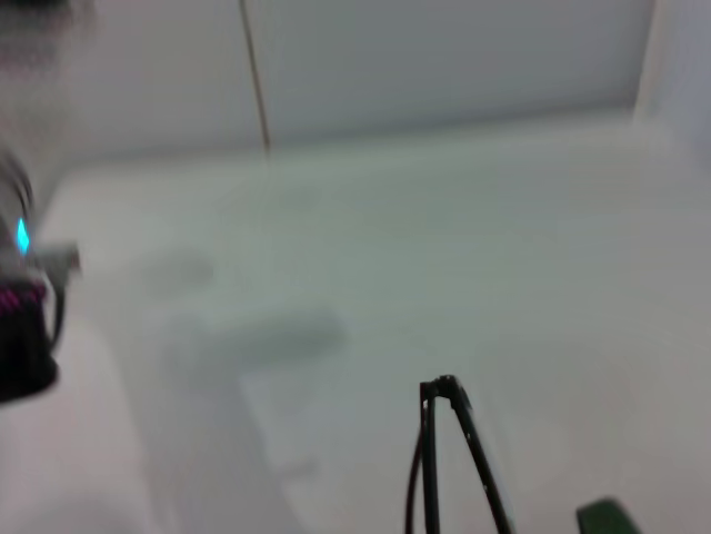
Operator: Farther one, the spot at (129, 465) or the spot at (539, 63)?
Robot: The spot at (539, 63).
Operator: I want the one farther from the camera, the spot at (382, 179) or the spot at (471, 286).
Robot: The spot at (382, 179).
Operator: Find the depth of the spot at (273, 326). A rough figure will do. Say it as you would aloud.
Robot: Forty-eight centimetres.
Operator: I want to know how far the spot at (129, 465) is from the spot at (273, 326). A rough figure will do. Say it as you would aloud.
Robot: Thirteen centimetres.
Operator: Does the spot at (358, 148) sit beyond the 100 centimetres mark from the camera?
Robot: No.
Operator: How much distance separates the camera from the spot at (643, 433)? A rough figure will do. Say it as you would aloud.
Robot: Forty centimetres.
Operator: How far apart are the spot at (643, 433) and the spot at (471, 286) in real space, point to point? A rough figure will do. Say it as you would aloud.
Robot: Sixteen centimetres.
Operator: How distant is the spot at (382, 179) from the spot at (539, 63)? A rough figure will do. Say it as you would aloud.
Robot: Twenty-two centimetres.
